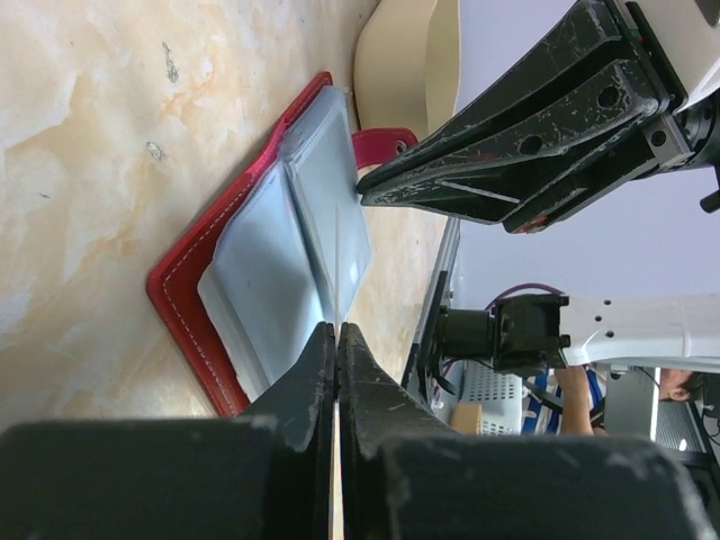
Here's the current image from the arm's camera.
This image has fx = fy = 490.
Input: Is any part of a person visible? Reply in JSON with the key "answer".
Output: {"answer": "yes"}
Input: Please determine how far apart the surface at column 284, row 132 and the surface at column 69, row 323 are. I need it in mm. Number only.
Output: 118
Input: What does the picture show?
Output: A wrist camera view of a robot's dark gripper over a marbled tabletop, with a red wallet-like item with pale inner panels, a second gripper reaching toward it, and a cream container nearby.
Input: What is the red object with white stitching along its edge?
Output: A wallet or card holder
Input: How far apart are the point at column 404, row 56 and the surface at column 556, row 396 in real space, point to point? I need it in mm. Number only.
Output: 1627
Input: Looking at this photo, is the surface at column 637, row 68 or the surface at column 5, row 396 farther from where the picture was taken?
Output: surface at column 637, row 68
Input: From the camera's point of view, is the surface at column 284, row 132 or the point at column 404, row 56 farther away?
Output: point at column 404, row 56
